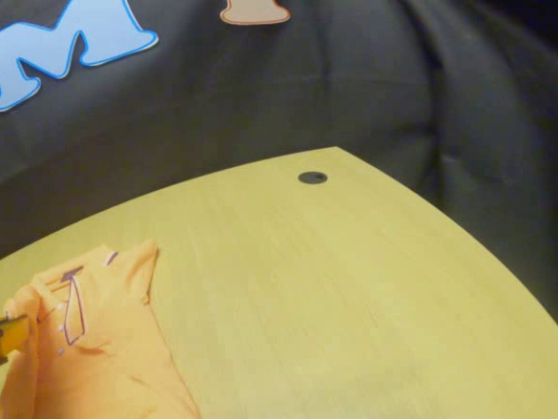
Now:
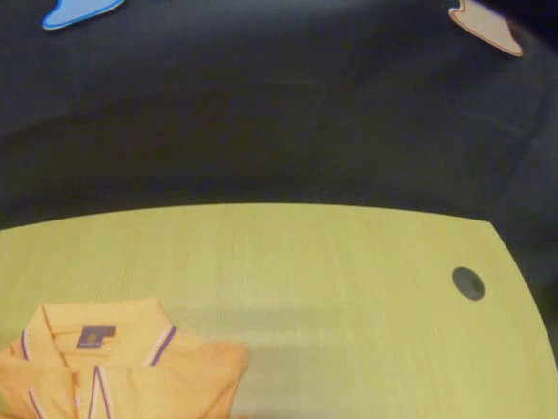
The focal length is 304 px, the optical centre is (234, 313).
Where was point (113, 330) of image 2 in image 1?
[81, 271]
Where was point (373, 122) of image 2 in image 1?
[203, 116]
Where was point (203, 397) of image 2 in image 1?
[133, 272]
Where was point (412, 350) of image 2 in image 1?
[268, 218]
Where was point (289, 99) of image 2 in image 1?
[149, 122]
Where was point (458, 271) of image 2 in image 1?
[303, 174]
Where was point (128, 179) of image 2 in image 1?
[76, 200]
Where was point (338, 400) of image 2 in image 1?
[219, 252]
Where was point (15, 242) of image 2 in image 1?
[11, 265]
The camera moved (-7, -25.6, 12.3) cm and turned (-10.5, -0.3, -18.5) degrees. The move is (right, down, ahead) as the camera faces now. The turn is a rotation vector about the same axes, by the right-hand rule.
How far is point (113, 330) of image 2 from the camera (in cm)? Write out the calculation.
Match in image 1: (81, 271)
Lens distortion: too large to triangulate
Estimated depth ≈ 30.5 cm
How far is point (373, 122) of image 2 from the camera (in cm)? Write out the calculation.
Match in image 1: (203, 116)
Lens distortion: too large to triangulate
Estimated depth ≈ 27.4 cm
